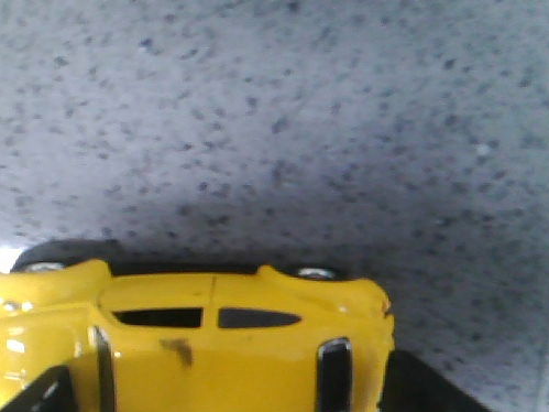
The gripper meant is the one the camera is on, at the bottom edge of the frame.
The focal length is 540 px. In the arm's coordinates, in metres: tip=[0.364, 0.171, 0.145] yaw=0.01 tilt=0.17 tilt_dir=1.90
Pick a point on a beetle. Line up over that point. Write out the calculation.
Beetle: at (194, 365)
Going straight down, the gripper lands at: (238, 400)
Offset right in the image ≈ -0.009 m
Offset up in the image ≈ 0.010 m
Image right, in the arm's axes = (cos(yaw), sin(yaw)) = (cos(0.01), sin(0.01)) = (1.000, 0.010)
Image up, in the arm's axes = (-sin(yaw), cos(yaw)) = (-0.010, 1.000)
Move = offset right * image right + offset up * image up = -0.009 * (1.000, 0.010) + 0.010 * (-0.010, 1.000) = (-0.009, 0.010) m
Target = tip + move = (0.364, 0.171) + (-0.009, 0.010) = (0.355, 0.181) m
Distance to move = sqrt((-0.009)^2 + 0.010^2) = 0.013 m
Lined up before the move (within 0.02 m)? 0.013 < 0.02, so yes
